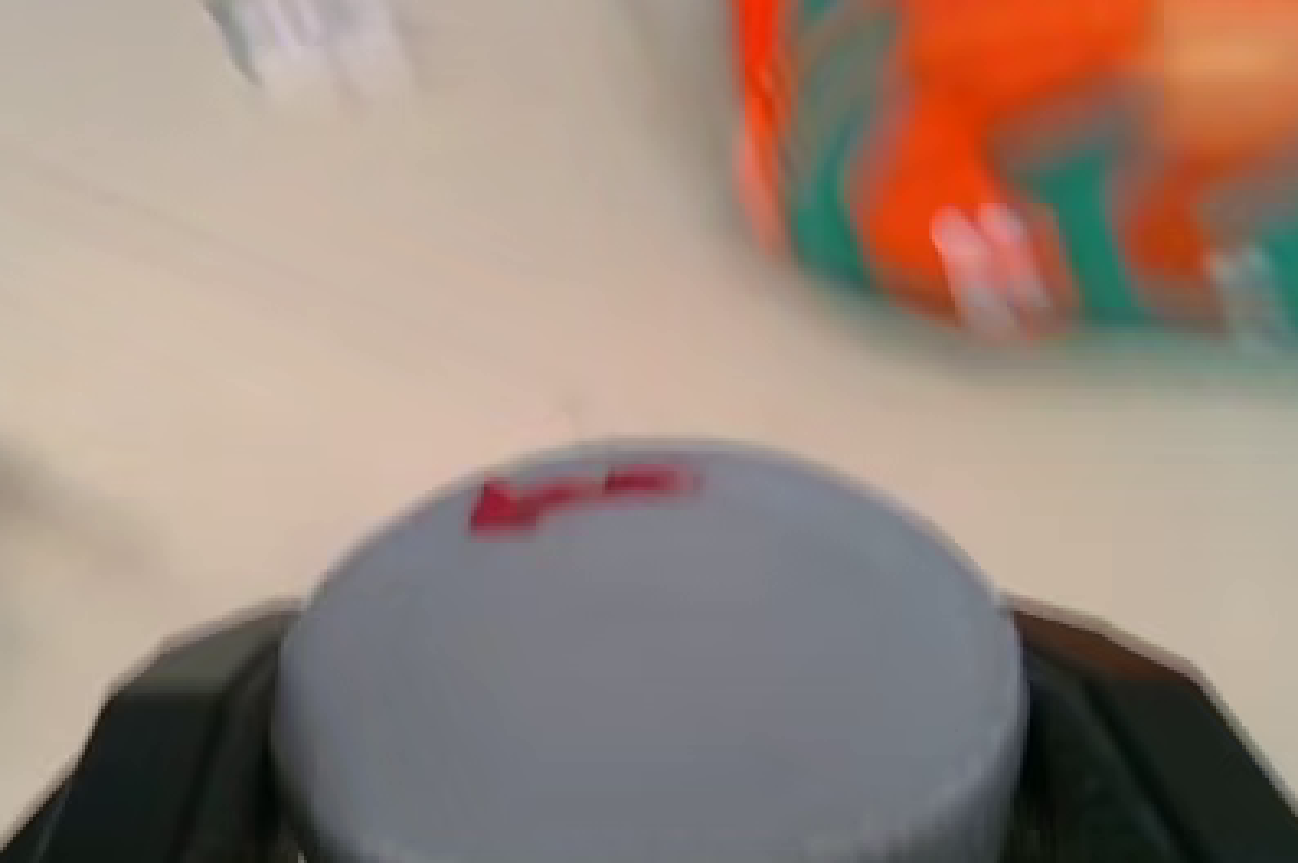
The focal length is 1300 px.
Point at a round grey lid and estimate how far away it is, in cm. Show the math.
Location: (649, 724)
Endpoints: (276, 735), (1021, 735)
Apparent size = 1021 - 276 = 745 px
Real size ≈ 4.4 cm
Depth = focal length * real size / apparent size = 1300 * 4.4 / 745 = 7.7 cm
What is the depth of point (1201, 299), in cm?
27.2
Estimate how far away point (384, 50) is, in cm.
50.8
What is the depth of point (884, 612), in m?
0.083
